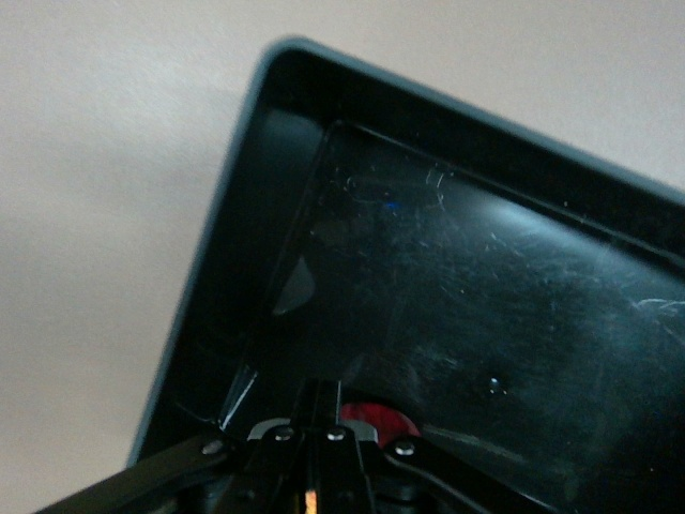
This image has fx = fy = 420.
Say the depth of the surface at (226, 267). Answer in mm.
182 mm
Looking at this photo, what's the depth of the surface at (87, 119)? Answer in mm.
259 mm
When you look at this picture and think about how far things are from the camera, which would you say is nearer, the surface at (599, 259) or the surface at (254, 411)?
the surface at (599, 259)
